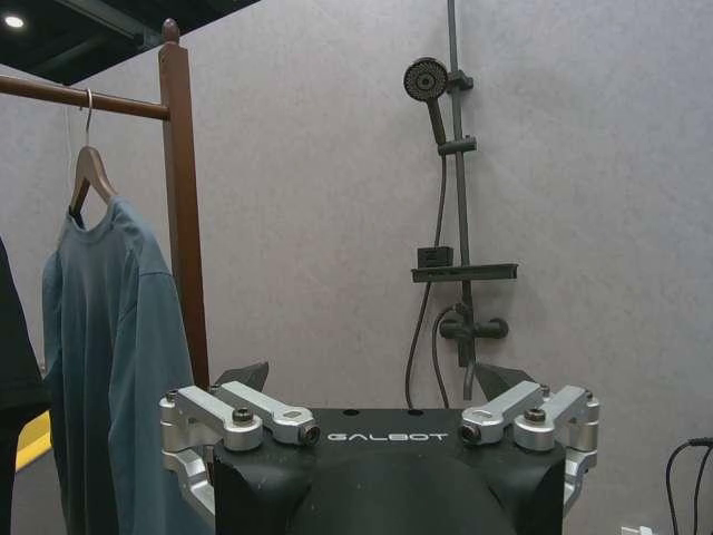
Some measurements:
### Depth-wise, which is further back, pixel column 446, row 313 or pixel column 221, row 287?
pixel column 221, row 287

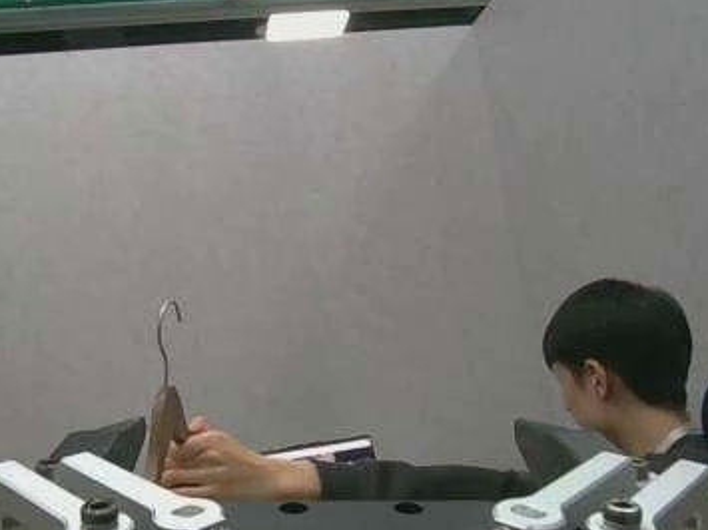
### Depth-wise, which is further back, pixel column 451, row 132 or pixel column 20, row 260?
pixel column 451, row 132

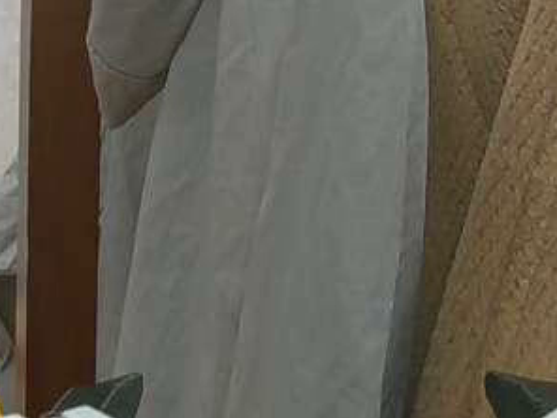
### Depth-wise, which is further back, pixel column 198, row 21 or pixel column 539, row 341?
pixel column 198, row 21

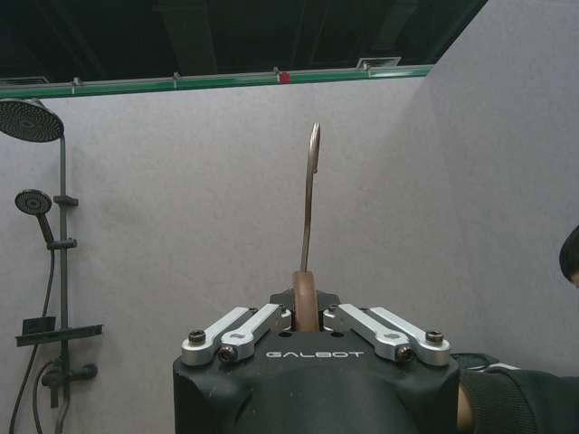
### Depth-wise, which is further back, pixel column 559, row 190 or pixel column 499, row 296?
pixel column 499, row 296

